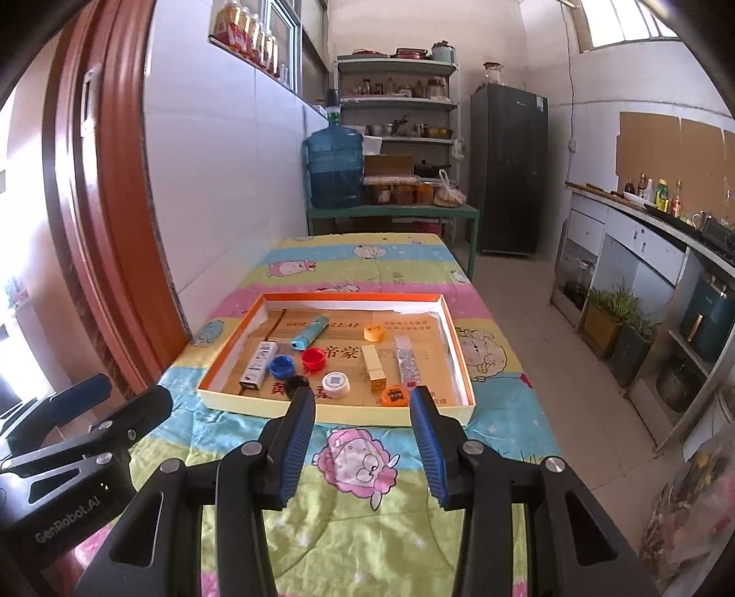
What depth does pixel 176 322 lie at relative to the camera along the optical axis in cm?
37.8

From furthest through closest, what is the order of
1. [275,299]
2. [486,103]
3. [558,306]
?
1. [486,103]
2. [558,306]
3. [275,299]

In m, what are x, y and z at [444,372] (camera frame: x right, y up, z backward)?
(0.097, -0.062, -0.329)

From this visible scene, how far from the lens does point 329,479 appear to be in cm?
22.1

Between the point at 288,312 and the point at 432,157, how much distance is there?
2291 mm

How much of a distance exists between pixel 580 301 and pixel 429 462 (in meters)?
1.62

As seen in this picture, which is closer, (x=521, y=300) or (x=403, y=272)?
(x=403, y=272)

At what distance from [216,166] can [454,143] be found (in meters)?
2.05

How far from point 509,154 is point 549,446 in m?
2.24

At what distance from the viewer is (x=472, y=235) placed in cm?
123.1

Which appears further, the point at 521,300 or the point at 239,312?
the point at 521,300

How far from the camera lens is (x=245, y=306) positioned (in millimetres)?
482

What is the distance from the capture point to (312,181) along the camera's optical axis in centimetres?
118.4

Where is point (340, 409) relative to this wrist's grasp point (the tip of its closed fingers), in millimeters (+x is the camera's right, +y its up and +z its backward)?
(-24, -46, -126)

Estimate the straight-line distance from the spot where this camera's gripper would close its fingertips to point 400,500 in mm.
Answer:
138

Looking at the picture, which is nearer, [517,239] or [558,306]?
[558,306]

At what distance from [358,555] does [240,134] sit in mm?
776

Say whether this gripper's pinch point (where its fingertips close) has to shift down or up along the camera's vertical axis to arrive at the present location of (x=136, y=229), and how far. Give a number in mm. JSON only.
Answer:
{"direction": "up", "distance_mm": 159}

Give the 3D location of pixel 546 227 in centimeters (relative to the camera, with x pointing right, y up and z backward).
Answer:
(159.9, 82.2, -200.7)

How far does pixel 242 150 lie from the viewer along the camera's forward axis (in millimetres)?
547

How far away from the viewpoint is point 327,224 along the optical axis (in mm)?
1615

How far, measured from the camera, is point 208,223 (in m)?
0.45

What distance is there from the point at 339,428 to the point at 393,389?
0.234 ft

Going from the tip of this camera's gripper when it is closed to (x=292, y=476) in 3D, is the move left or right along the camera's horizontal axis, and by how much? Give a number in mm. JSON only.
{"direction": "left", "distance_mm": 24}

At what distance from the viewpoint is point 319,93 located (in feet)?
6.07

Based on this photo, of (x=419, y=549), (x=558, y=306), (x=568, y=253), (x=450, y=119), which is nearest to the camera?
(x=419, y=549)

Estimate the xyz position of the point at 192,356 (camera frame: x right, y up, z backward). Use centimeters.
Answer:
(-25.6, -5.3, -36.3)
